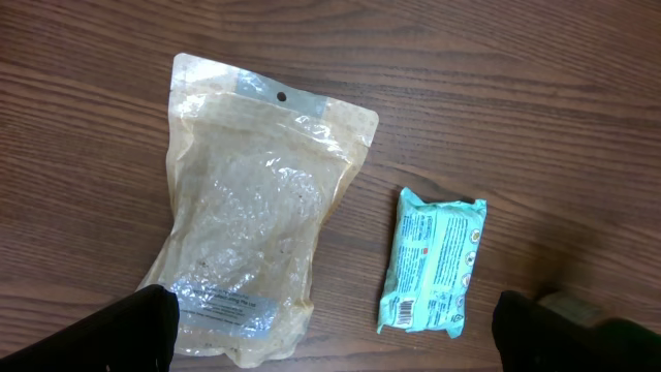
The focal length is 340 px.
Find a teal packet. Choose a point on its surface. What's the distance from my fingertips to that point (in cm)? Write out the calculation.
Where the fingertips would meet: pixel (328, 305), depth ≈ 9.5 cm
Teal packet: pixel (439, 226), depth ≈ 27.5 cm
Forward = object depth - fingertip depth = 27.5 - 9.5 = 18.0 cm
Right of the fingertips ≈ 9.0 cm
Down from the fingertips ≈ -0.1 cm
Straight-line distance = √(forward² + right² + down²) = √(18.0² + 9.0² + (-0.1)²) = 20.1 cm
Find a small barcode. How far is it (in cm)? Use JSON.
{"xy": [405, 314], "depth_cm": 28.8}
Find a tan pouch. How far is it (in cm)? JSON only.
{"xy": [270, 141], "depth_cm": 25.0}
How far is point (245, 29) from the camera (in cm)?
27.0
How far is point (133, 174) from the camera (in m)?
0.266
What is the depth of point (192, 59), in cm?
23.5
